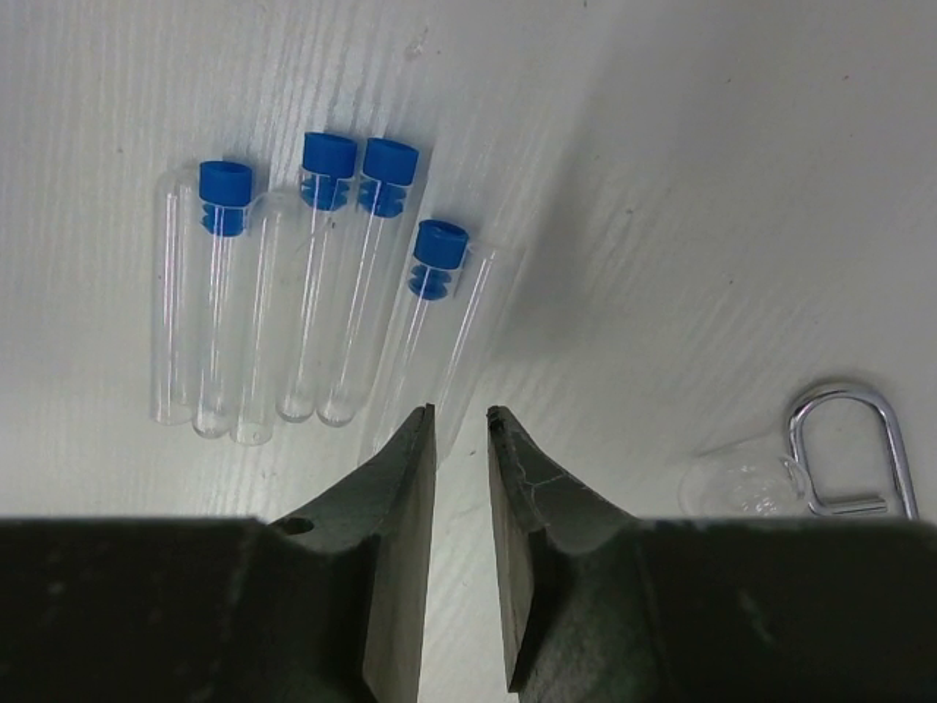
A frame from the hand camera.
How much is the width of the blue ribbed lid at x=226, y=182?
around 1.2 centimeters
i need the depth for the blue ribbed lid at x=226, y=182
around 14.2 centimeters
